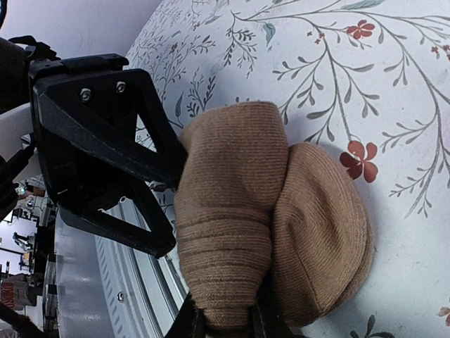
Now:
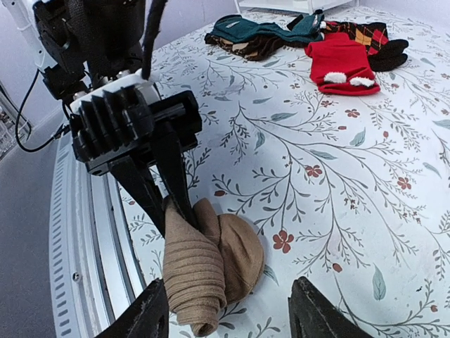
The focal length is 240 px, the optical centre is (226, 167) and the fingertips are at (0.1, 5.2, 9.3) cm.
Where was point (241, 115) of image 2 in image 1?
[237, 20]
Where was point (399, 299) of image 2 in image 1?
out of view
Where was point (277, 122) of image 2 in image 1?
[282, 2]
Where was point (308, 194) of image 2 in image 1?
[369, 65]
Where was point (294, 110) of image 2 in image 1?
out of view
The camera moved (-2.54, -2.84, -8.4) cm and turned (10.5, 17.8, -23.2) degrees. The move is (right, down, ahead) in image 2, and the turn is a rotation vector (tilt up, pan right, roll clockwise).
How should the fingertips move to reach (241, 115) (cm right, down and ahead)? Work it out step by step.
Match in image 1: (237, 20)
Lens distortion: too large to triangulate
Depth by eye ≈ 29.5 cm
Right of the camera ≈ 1.9 cm
Down from the camera ≈ -6.6 cm
From the fingertips = (right, down, depth) - fingertips = (1.9, -6.6, 29.5) - (0.1, 5.2, 9.3) = (1.8, -11.8, 20.2) cm
Between the fingers? no
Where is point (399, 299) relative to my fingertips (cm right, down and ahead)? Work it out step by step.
Match in image 1: out of view, so can't triangulate
Depth by eye ≈ 12.1 cm
Right of the camera ≈ 12.2 cm
Down from the camera ≈ 9.3 cm
From the fingertips = (right, down, depth) - fingertips = (12.2, 9.3, 12.1) - (0.1, 5.2, 9.3) = (12.1, 4.1, 2.8) cm
Between the fingers? no
